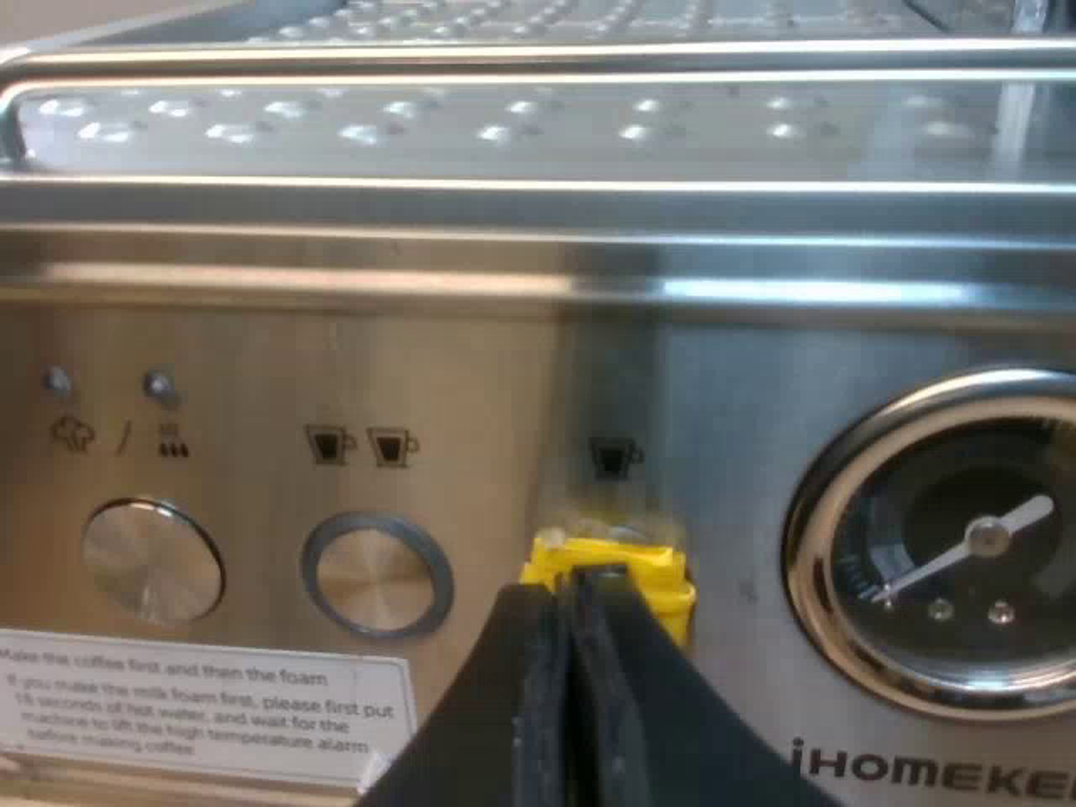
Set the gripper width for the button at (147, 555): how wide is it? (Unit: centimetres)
roughly 1.9 cm
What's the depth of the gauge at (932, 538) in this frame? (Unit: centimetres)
roughly 12.3 cm
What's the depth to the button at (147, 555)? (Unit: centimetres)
roughly 13.6 cm
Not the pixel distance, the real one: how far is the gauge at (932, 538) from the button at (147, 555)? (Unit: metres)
roughly 0.099 m
